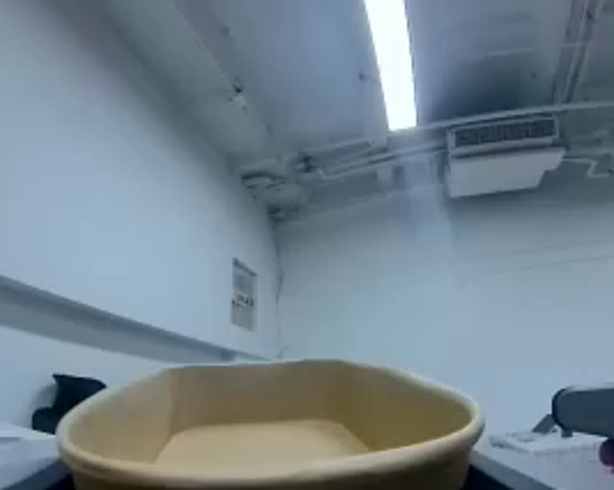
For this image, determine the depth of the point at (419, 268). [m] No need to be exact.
3.3m

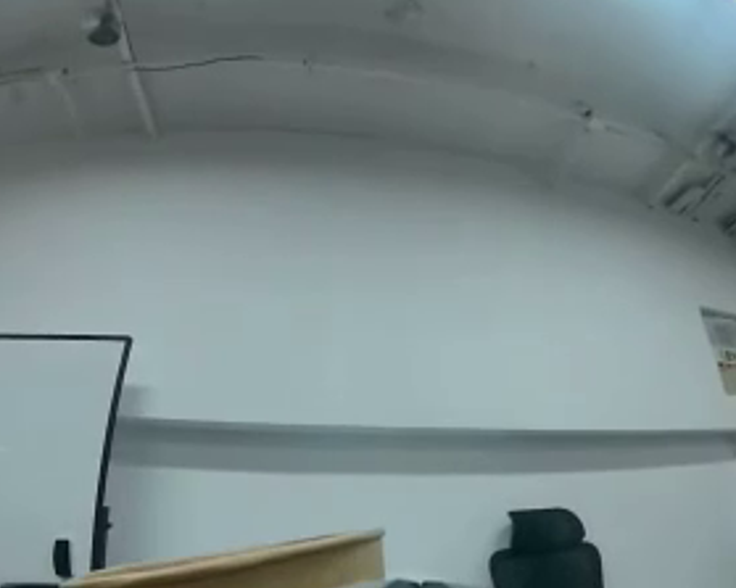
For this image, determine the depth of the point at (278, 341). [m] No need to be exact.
1.5m

